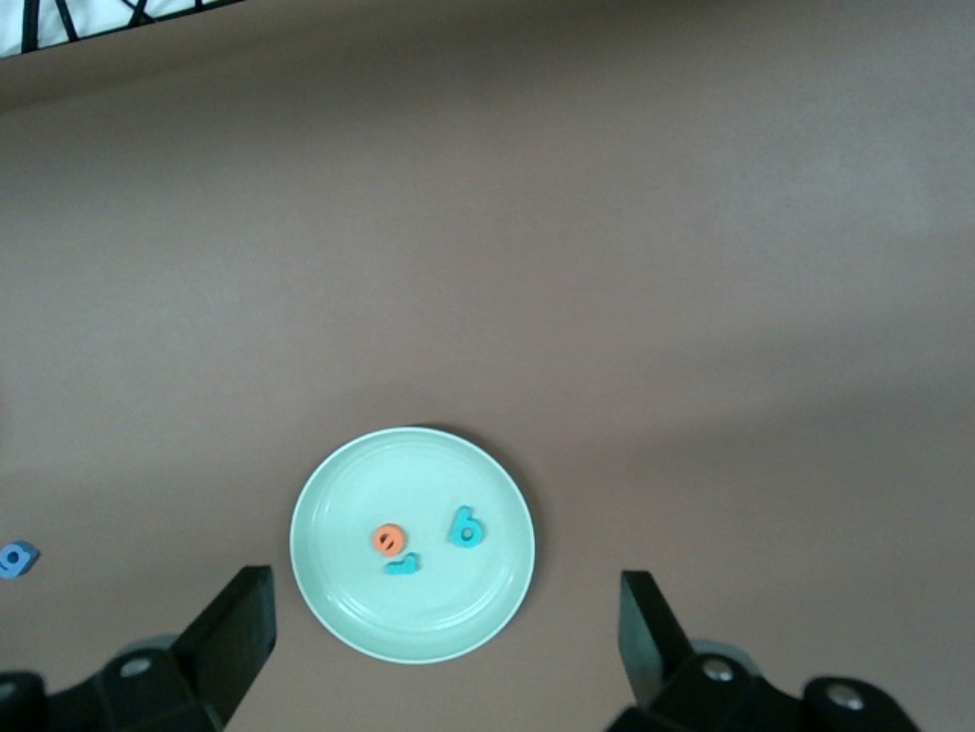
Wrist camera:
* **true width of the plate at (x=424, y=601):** 198 mm
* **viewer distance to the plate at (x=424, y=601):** 503 mm
